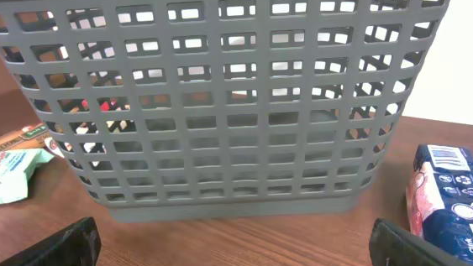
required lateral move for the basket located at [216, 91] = left
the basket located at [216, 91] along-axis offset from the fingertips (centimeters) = 12
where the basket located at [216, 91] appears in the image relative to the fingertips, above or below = above
